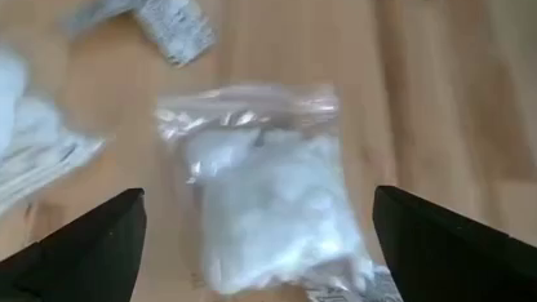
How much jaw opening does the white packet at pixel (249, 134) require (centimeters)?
6.8 centimeters

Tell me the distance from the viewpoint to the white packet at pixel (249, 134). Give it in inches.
I'd say 8.2 inches.

